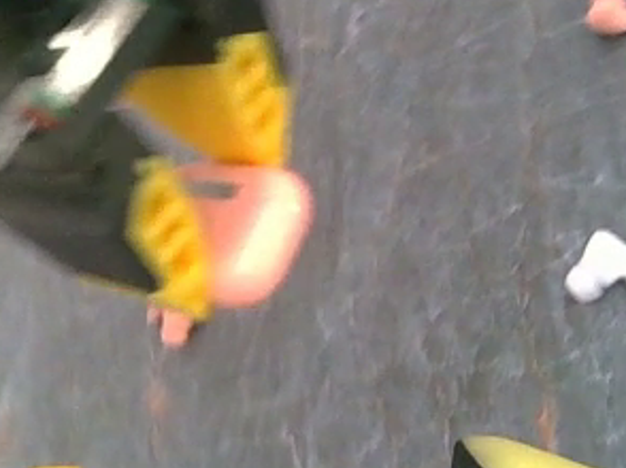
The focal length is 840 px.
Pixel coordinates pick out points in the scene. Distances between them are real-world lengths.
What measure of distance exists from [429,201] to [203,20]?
0.513ft

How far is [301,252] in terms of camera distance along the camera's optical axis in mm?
358

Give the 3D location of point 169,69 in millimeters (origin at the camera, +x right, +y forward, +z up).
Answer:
(-40, 226, 45)

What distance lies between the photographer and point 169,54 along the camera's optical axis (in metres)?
0.220

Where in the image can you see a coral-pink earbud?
[175,328]

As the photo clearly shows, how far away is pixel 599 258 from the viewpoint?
0.272 metres

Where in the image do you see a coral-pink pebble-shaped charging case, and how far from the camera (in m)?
(250,232), 0.236 m

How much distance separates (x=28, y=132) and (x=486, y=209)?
0.192m

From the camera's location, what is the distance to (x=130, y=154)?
191mm

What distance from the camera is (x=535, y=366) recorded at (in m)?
0.277

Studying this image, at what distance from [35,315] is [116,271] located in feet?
0.849

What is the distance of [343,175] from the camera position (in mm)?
368

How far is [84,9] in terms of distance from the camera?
17.5 centimetres

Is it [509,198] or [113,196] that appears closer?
[113,196]

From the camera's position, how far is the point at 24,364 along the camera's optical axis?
1.391 feet

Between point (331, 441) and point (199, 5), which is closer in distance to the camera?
point (199, 5)

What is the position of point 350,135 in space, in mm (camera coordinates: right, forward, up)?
(17, 379, 45)

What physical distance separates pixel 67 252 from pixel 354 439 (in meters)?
0.138

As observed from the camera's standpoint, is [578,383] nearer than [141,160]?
No
